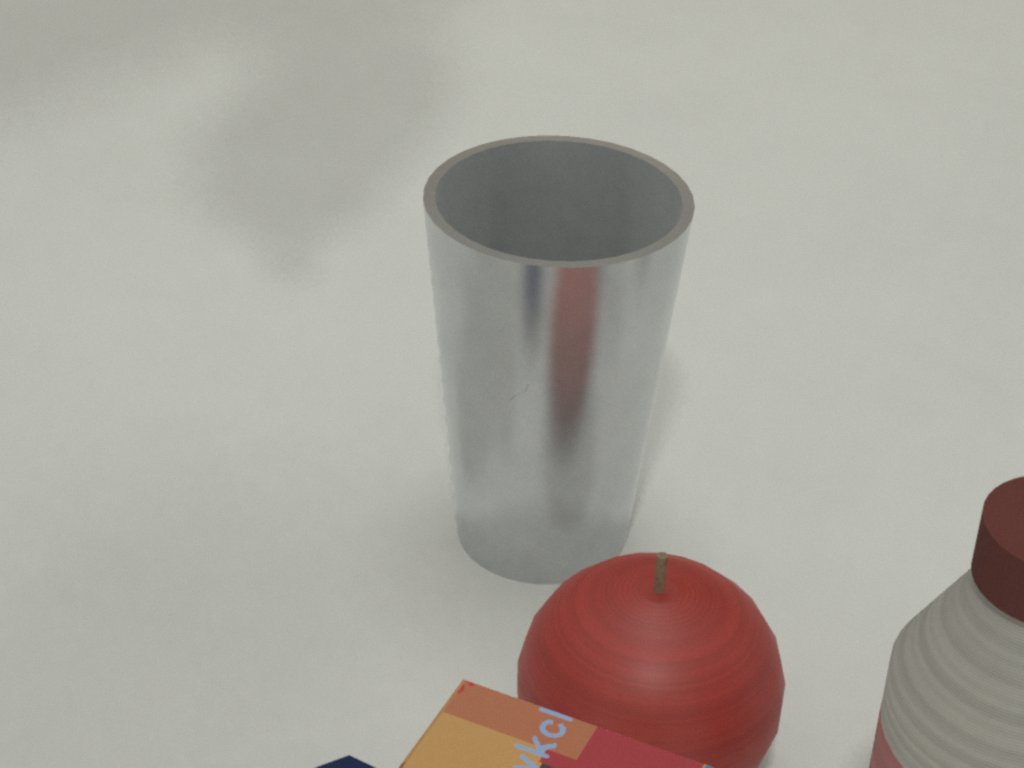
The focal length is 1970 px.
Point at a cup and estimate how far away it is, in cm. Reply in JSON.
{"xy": [551, 340], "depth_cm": 48.4}
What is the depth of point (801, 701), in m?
0.50
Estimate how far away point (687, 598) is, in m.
0.45
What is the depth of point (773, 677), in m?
0.45
